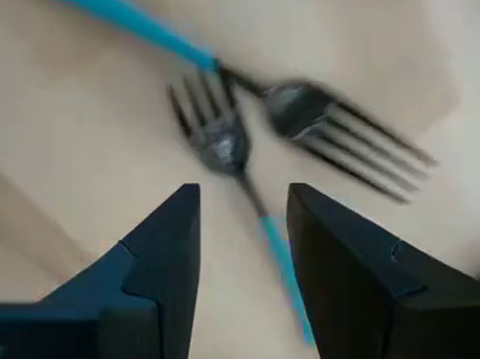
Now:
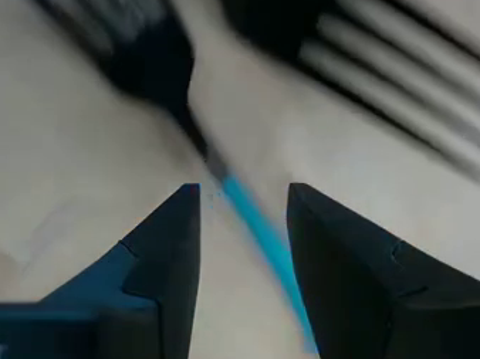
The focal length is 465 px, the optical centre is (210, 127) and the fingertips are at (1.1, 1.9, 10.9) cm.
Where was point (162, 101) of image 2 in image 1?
[230, 172]
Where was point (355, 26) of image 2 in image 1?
[337, 126]
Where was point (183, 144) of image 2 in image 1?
[241, 197]
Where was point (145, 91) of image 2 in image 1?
[222, 167]
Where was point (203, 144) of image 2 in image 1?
[252, 197]
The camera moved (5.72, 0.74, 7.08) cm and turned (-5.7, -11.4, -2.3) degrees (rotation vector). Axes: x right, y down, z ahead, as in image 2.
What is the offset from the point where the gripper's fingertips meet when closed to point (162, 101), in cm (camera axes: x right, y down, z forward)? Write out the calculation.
In image 1: (230, 172)
Lens distortion: small
With the camera's turn undone = (230, 172) rotated by (5.7, 11.4, 2.3) degrees = (324, 129)
Parallax in x = 324 - 162 = 162 px
Pixels from centre = 324 - 210 = 114 px
Depth = (focal length * move right - pixels from centre * move ahead) / parallax = (465 * 5.72 - 114 * 7.08) / 162 = (2659.8 - 807.12) / 162 = 1852.68 / 162 = 11.4 cm
Right of the camera = (x - centre x) * depth / focal length = (162 - 210) * 11.4 / 465 = -1.2 cm
Down from the camera = (y - centre y) * depth / focal length = (101 - 127) * 11.4 / 465 = -0.6 cm
From the fingertips = (right, down, depth) - fingertips = (-1.2, -0.6, 11.4) - (1.1, 1.9, 10.9) = (-2.3, -2.5, 0.5) cm
Is that point where the fingertips would close? no
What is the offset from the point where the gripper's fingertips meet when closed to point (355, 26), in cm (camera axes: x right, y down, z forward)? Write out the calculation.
In image 1: (337, 126)
Lens distortion: small
With the camera's turn undone = (337, 126) rotated by (5.7, 11.4, 2.3) degrees = (445, 85)
Parallax in x = 445 - 355 = 90 px
Pixels from centre = 445 - 210 = 235 px
Depth = (focal length * move right - pixels from centre * move ahead) / parallax = (465 * 5.72 - 235 * 7.08) / 90 = (2659.8 - 1663.8) / 90 = 996 / 90 = 11.1 cm
Right of the camera = (x - centre x) * depth / focal length = (355 - 210) * 11.1 / 465 = 3.5 cm
Down from the camera = (y - centre y) * depth / focal length = (26 - 127) * 11.1 / 465 = -2.4 cm
From the fingertips = (right, down, depth) - fingertips = (3.5, -2.4, 11.1) - (1.1, 1.9, 10.9) = (2.4, -4.3, 0.2) cm
Is that point where the fingertips would close? no
